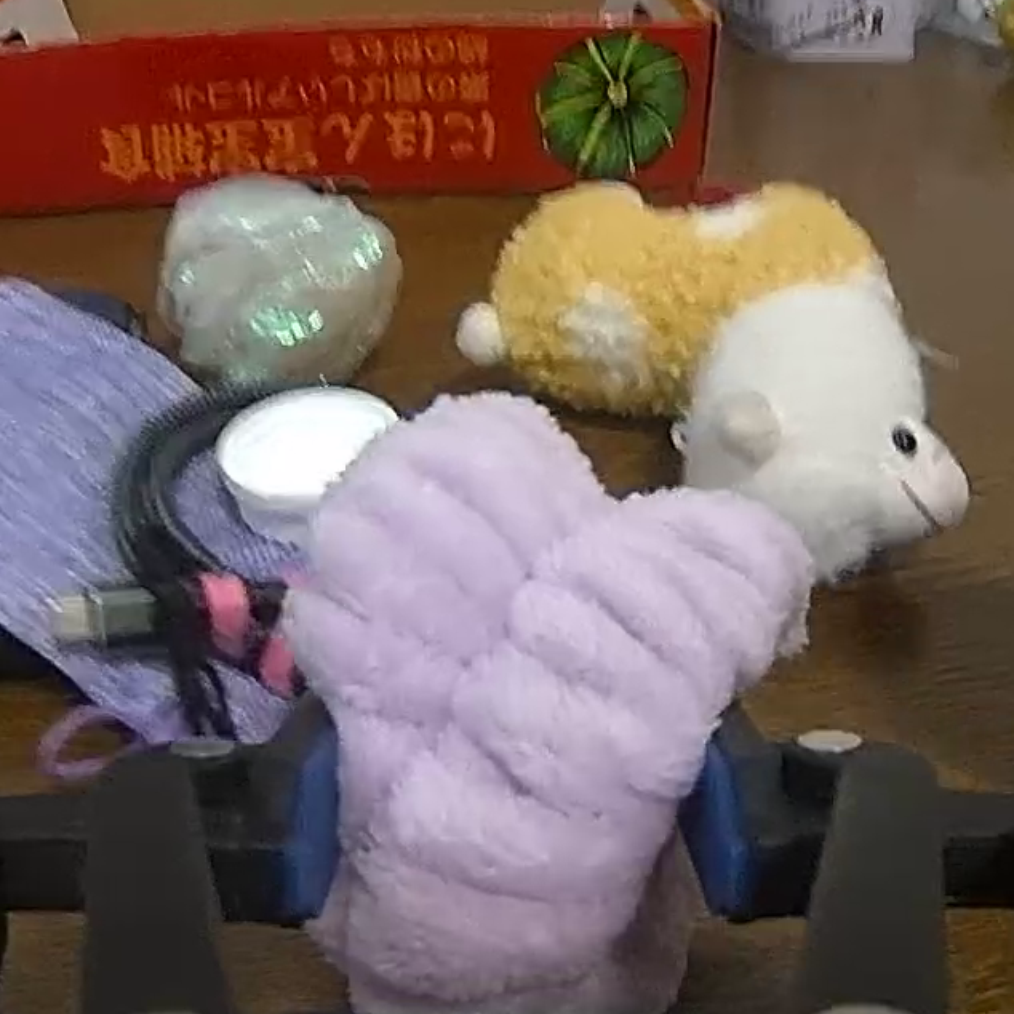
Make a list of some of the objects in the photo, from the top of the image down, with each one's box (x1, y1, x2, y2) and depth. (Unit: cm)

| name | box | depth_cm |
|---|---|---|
| crumpled plastic bag | [157, 176, 401, 384] | 29.5 |
| plush toy | [457, 184, 969, 581] | 26.6 |

